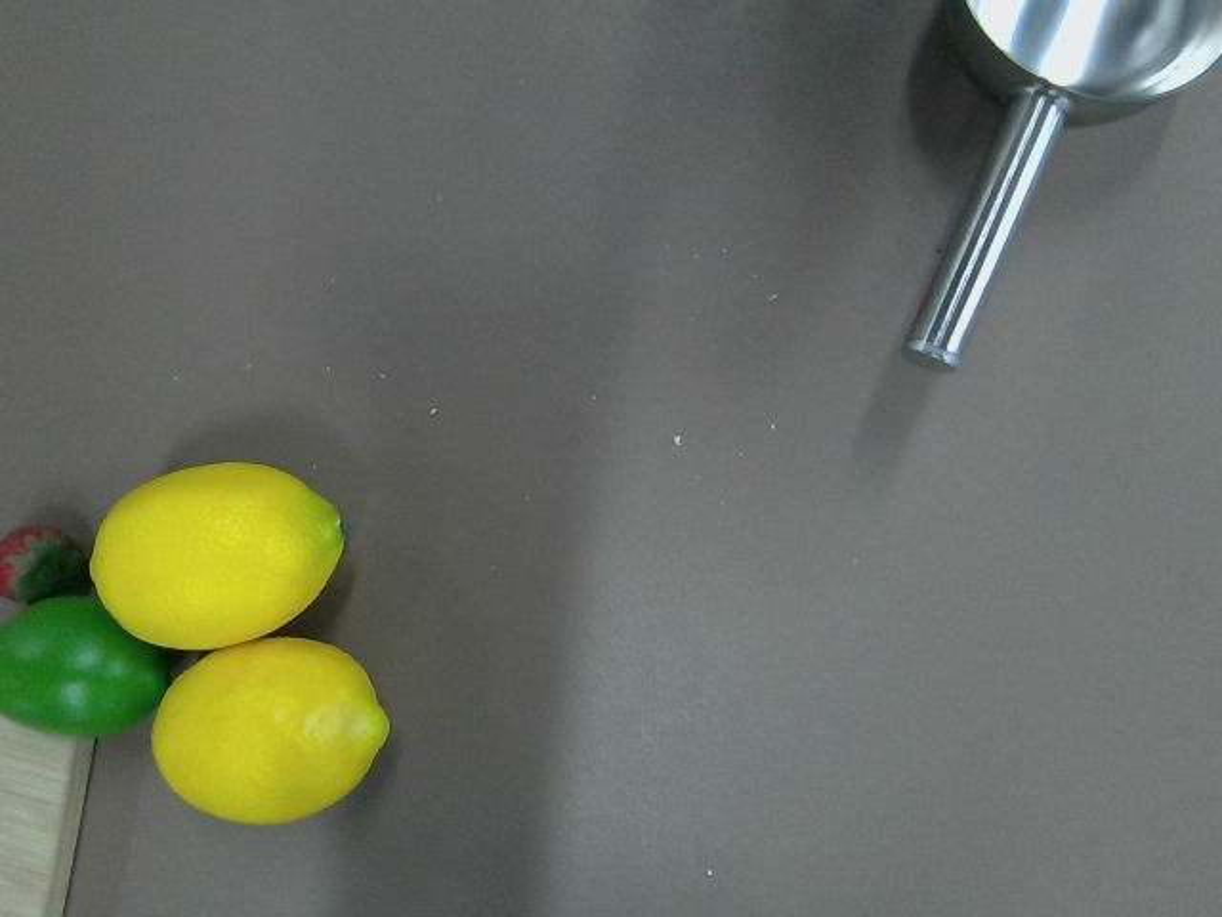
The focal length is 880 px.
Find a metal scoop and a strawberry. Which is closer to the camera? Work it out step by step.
Metal scoop: at (1079, 62), depth ~ 30.1 cm
Strawberry: at (44, 564), depth ~ 34.4 cm
Compare the depths: 30.1 < 34.4
Closer: metal scoop
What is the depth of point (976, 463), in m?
0.336
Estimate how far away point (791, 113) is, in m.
0.332
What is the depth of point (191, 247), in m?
0.354
